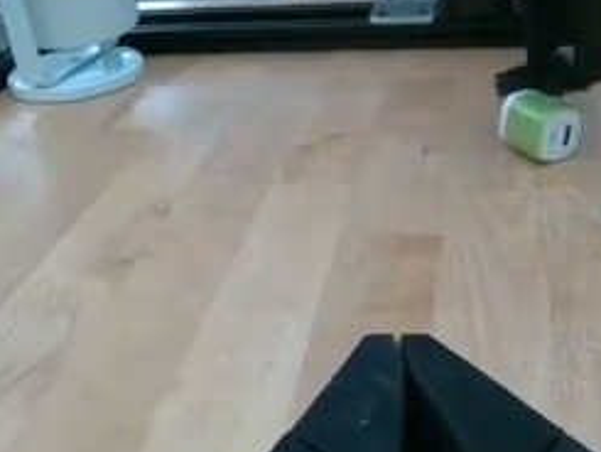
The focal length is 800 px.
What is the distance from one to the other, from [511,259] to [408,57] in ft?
0.941

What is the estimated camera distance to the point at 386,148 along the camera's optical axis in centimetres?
46.2

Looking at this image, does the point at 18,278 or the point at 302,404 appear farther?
the point at 18,278

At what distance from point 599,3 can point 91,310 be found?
0.293 metres

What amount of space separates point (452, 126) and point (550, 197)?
0.103 metres

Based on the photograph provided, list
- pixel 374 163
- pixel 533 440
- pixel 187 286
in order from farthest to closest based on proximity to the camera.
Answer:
pixel 374 163 > pixel 187 286 > pixel 533 440

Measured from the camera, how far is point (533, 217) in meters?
0.380

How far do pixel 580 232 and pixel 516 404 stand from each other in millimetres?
303

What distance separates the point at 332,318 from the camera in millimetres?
326

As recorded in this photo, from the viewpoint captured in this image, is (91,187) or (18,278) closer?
(18,278)

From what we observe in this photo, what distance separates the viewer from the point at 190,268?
14.50 inches

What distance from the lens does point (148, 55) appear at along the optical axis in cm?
66.1

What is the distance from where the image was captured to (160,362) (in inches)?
12.23

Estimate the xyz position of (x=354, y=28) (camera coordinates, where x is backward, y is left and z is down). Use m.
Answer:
(-0.623, -0.043, -0.155)

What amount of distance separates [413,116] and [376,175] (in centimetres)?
8.1

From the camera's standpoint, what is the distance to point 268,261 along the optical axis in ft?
1.210

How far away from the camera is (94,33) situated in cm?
58.0

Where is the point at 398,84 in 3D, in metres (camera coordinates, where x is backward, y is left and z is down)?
(-0.548, -0.068, -0.098)

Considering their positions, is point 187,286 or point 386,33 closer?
point 187,286

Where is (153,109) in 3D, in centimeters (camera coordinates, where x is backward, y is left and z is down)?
(-55.2, 10.1, -8.1)

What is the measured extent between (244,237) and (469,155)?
142 millimetres

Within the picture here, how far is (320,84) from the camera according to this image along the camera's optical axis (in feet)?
1.844

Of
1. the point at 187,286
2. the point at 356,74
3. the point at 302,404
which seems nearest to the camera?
the point at 302,404
